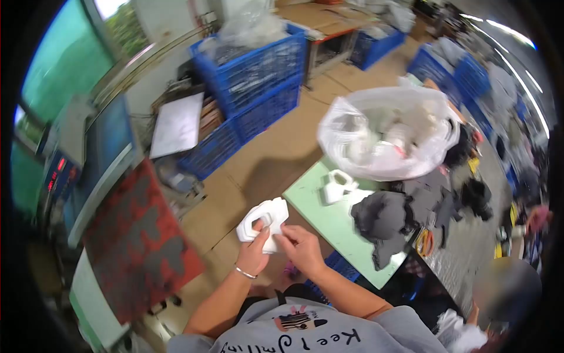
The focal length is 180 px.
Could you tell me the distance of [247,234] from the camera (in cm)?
35.9

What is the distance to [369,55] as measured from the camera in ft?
5.517

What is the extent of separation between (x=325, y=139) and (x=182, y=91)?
1.068 meters

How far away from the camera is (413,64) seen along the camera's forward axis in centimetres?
193.0

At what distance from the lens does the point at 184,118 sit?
1019mm

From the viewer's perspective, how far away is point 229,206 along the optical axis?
1.347m

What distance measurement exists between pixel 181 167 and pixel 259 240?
102.6 cm

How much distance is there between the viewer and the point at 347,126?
0.700m

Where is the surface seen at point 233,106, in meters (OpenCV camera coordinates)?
(-0.344, -0.415, 1.095)

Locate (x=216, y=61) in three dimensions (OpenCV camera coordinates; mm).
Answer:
(-397, -619, 832)

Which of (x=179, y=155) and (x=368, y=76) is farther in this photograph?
(x=368, y=76)

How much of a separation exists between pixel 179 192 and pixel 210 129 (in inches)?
22.88

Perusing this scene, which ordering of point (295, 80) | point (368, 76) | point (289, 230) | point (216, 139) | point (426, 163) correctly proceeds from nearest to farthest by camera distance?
1. point (289, 230)
2. point (426, 163)
3. point (216, 139)
4. point (295, 80)
5. point (368, 76)

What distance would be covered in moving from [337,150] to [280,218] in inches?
13.65

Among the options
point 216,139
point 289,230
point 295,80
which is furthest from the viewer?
point 295,80

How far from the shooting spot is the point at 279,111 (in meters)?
1.507

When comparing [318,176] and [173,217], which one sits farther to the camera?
[318,176]

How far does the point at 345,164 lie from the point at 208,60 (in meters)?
0.958

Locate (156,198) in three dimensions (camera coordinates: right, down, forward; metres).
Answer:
(-0.475, 0.105, 0.532)

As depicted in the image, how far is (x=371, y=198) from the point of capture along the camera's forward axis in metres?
0.578

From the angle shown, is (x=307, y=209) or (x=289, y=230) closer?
(x=289, y=230)

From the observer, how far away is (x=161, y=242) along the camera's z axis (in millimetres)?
465

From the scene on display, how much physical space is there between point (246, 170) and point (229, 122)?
17.48 inches
